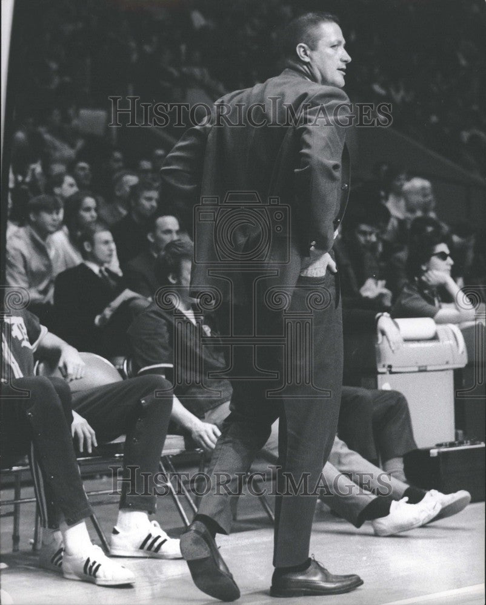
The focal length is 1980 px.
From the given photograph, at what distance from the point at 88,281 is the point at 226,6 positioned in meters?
8.83

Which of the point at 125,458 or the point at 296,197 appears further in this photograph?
the point at 125,458

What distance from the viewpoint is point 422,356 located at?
8.23 meters

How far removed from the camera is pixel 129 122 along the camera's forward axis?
1392 cm

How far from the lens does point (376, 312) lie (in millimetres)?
7961

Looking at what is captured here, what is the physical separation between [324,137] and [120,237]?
5.17 metres

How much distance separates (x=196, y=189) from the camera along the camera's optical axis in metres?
5.87

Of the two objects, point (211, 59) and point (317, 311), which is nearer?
point (317, 311)

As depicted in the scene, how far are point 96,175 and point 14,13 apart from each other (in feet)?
23.5

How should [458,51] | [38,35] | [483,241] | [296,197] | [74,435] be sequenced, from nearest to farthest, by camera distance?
[296,197]
[74,435]
[483,241]
[38,35]
[458,51]

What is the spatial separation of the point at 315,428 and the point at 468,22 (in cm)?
1200

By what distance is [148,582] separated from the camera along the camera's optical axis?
235 inches

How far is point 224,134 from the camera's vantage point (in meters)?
5.71

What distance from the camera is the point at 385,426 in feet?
26.1

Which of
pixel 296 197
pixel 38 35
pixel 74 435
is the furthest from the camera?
pixel 38 35

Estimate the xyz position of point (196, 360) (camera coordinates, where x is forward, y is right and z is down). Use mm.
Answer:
(7512, -178, 219)

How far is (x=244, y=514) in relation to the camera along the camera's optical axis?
8.22 m

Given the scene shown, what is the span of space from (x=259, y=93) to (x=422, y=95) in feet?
41.4

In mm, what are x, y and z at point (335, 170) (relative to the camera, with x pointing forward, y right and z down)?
(5352, 250, -356)

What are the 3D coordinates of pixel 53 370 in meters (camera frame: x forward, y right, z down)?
(6.93, -0.66, 0.24)

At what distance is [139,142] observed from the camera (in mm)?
14930

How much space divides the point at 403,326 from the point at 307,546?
2666 millimetres

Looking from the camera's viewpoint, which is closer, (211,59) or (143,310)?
(143,310)
